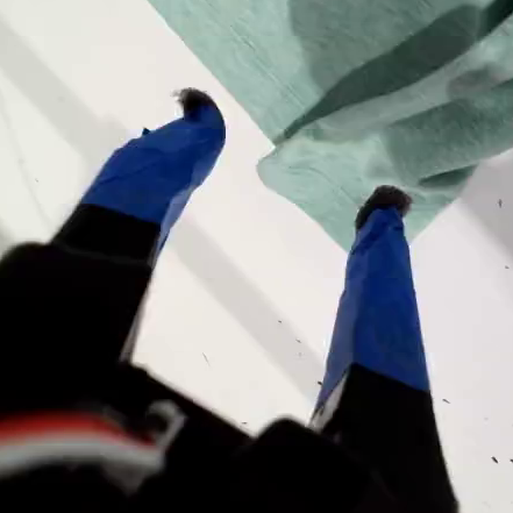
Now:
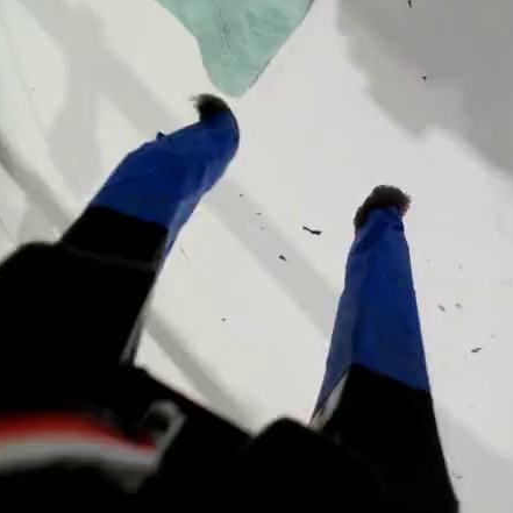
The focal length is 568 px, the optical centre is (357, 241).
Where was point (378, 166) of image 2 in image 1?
[441, 337]
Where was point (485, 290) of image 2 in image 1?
out of view
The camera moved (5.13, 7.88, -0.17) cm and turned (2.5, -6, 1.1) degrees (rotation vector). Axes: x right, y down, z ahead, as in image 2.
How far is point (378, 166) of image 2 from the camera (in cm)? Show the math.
Match in image 1: (441, 337)
Lens distortion: small
Corrected for the turn = (441, 337) rotated by (-2.5, 6, -1.1) degrees = (506, 363)
Disparity in y = 363 - 166 = 197 px
Pixels from centre = 363 - 241 = 122 px
Depth = (focal length · move down - pixels from centre · move ahead) / disparity = (568 · 7.88 - 122 · (-0.17)) / 197 = (4475.84 - (-20.74)) / 197 = 4496.58 / 197 = 22.8 cm
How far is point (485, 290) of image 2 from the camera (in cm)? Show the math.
Match in image 1: out of view, so can't triangulate
Estimated depth ≈ 23.3 cm
